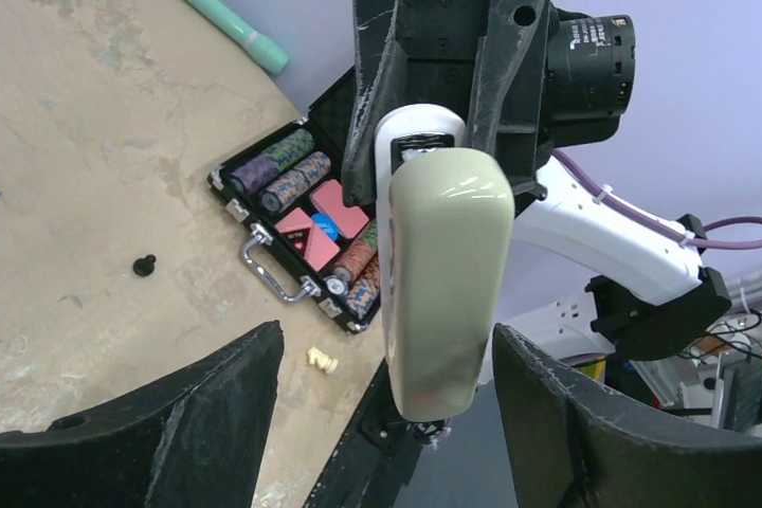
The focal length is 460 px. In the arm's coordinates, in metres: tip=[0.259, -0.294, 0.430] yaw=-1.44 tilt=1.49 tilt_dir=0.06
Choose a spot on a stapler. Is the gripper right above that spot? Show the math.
Stapler: at (448, 275)
Going straight down, the gripper lands at: (92, 486)
Offset right in the image ~ -0.017 m (measured parallel to the ground, though from here the point appears right of the landing spot)
Offset up in the image ~ -0.007 m (measured parallel to the ground, though from here the point appears above the landing spot)
Image right, in the arm's axes = (cos(yaw), sin(yaw)) = (cos(-1.44), sin(-1.44)) = (0.130, -0.991)
Image up, in the arm's axes = (-sin(yaw), cos(yaw)) = (0.991, 0.130)
Move = offset right * image right + offset up * image up = -0.017 * (0.130, -0.991) + (-0.007) * (0.991, 0.130) = (-0.009, 0.016) m
Target = tip + move = (0.259, -0.294) + (-0.009, 0.016) = (0.250, -0.278) m
Distance to move = sqrt((-0.009)**2 + 0.016**2) = 0.018 m
Lined up (within 0.02 m)? 0.018 < 0.02, so yes
